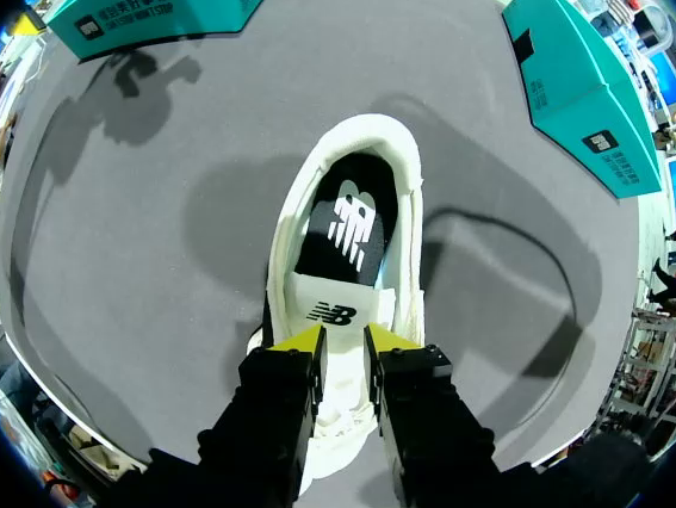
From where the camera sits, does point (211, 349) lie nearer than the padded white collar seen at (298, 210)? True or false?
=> False
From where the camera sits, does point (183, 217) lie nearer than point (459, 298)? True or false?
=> True
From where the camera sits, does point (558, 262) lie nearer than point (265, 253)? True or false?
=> False
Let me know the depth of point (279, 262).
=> 4.9 inches
